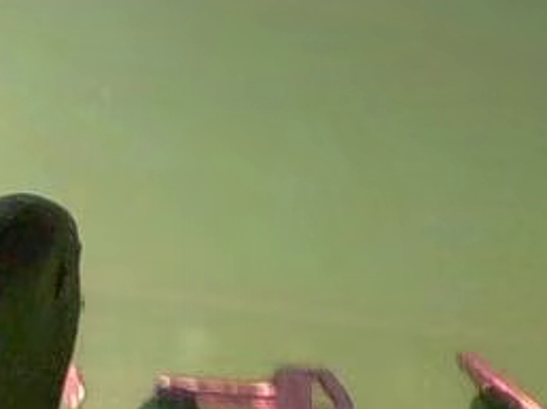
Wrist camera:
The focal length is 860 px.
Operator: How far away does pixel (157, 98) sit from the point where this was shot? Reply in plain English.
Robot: The camera sees pixel (157, 98) at a depth of 25 cm.
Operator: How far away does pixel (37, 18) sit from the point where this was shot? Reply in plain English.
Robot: The camera sees pixel (37, 18) at a depth of 26 cm.
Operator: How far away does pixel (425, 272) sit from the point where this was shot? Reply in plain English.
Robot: The camera sees pixel (425, 272) at a depth of 23 cm.
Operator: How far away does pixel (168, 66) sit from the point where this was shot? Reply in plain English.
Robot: The camera sees pixel (168, 66) at a depth of 26 cm.
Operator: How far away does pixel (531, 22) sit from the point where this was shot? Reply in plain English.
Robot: The camera sees pixel (531, 22) at a depth of 31 cm.
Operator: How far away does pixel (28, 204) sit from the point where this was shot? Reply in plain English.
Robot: The camera sees pixel (28, 204) at a depth of 10 cm.
